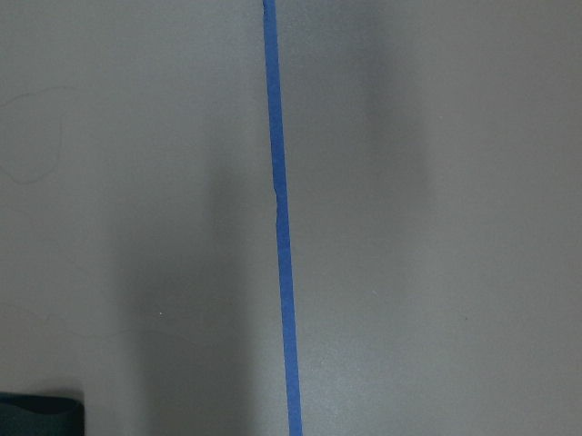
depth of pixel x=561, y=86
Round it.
approximately 12in
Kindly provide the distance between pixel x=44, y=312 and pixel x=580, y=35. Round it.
approximately 18in
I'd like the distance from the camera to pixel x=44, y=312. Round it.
approximately 13in
